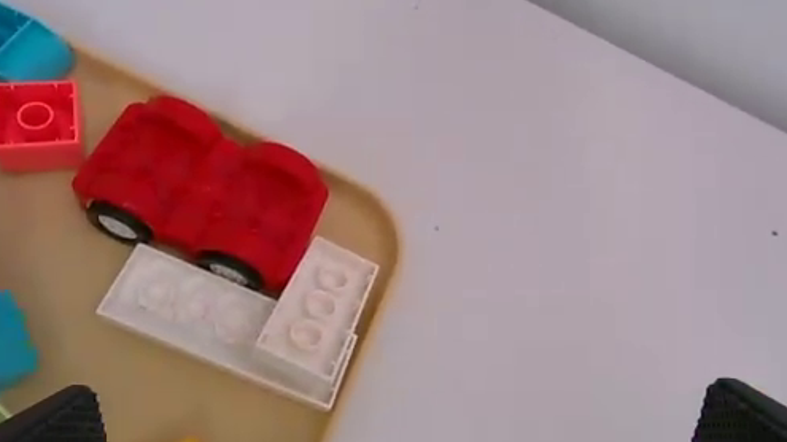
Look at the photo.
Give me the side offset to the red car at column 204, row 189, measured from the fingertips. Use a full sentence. Relative to the jaws, the side-to-side position of the red car at column 204, row 189 is 3.2 inches left.
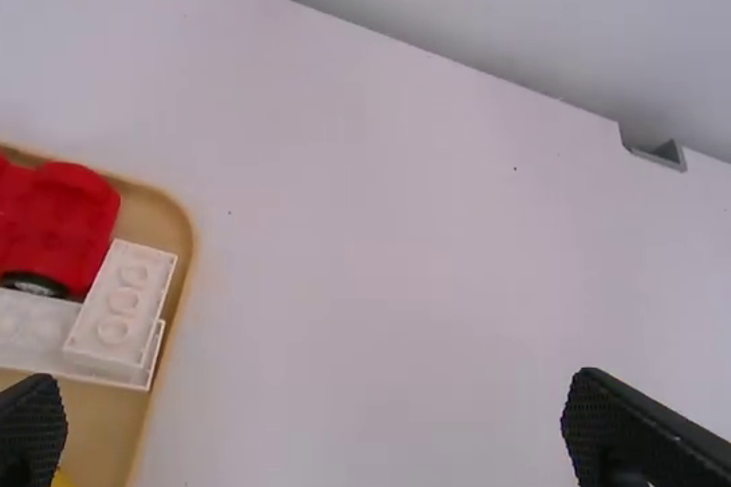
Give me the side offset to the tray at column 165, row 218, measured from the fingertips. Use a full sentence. Relative to the jaws, the side-to-side position of the tray at column 165, row 218 is 3.1 inches left.
